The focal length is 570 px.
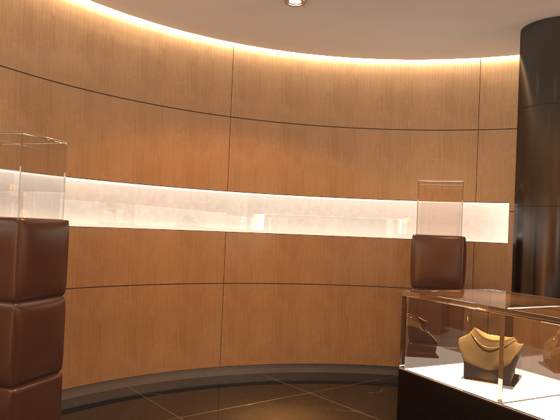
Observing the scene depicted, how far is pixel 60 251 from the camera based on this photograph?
359cm

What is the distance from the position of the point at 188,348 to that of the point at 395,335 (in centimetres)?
214

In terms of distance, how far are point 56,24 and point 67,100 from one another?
0.59 metres

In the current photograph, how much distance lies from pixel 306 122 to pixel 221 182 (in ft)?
3.68

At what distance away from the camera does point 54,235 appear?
139 inches

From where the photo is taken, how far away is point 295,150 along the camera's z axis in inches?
234

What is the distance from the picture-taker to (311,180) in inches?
235

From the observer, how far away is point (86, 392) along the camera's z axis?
16.1ft

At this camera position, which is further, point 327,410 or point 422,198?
point 422,198

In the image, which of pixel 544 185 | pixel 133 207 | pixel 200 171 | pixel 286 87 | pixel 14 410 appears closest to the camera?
pixel 14 410

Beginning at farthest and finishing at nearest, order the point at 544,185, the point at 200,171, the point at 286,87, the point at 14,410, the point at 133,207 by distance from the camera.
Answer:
the point at 286,87 > the point at 200,171 > the point at 133,207 > the point at 544,185 > the point at 14,410

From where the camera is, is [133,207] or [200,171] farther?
[200,171]

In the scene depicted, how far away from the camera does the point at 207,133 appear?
560 centimetres

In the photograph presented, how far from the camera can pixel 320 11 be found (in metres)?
4.76

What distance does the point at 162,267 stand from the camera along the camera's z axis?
5337mm

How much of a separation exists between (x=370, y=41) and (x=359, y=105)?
79 cm

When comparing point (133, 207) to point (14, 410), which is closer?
point (14, 410)

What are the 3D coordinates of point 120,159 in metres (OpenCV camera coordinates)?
(-1.41, -0.45, 5.06)

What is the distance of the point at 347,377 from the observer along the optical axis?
5.80 m

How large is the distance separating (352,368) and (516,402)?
4.00 meters

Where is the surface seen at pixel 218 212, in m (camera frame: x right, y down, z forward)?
(-0.61, 0.03, 5.66)

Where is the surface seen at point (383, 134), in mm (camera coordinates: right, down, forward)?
(1091, -798, 6034)

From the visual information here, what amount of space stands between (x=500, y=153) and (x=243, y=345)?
3250mm
